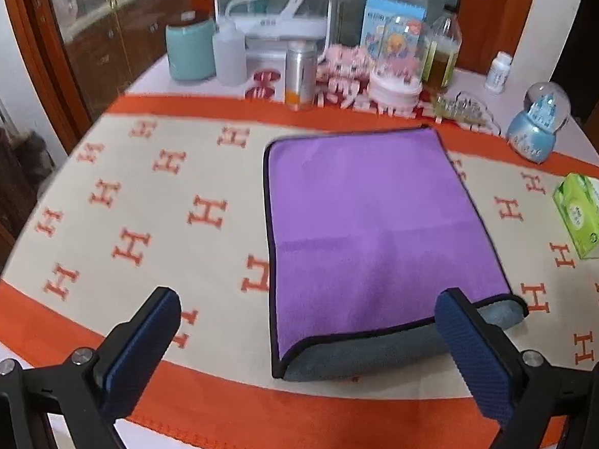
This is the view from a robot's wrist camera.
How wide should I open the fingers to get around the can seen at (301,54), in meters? Close to 0.052 m.
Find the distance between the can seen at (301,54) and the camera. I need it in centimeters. It's roughly 46.2 cm from the lens.
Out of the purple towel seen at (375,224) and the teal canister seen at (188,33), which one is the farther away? It's the teal canister.
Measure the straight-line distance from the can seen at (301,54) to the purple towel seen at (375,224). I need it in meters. roughly 0.291 m
